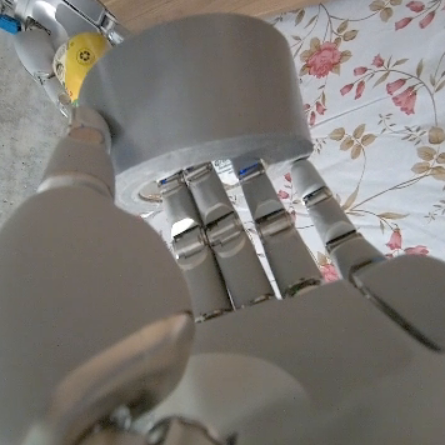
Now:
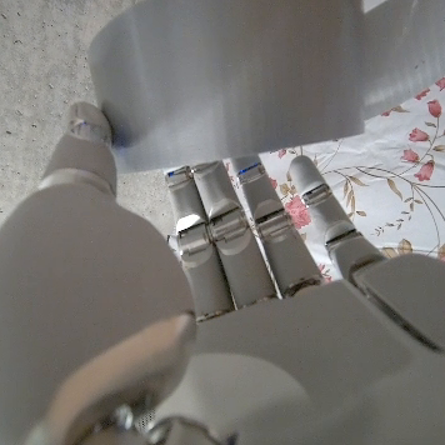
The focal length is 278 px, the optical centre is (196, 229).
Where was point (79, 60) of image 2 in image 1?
[16, 165]
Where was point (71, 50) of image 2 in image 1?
[9, 158]
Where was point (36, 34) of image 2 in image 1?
out of view
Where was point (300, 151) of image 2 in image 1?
hidden
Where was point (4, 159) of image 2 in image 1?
out of view
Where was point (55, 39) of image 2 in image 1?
out of view
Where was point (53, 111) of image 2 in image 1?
out of view
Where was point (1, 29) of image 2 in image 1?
out of view
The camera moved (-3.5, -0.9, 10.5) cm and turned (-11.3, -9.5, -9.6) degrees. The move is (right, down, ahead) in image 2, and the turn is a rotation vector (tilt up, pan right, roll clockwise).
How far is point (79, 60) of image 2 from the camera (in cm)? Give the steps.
Same point in image 1: (16, 165)
Lens distortion: small, but non-square pixels can throw off triangulation
Depth ≈ 68.2 cm
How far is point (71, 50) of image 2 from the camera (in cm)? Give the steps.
Same point in image 1: (9, 158)
Lens distortion: small, but non-square pixels can throw off triangulation
Depth ≈ 66.6 cm
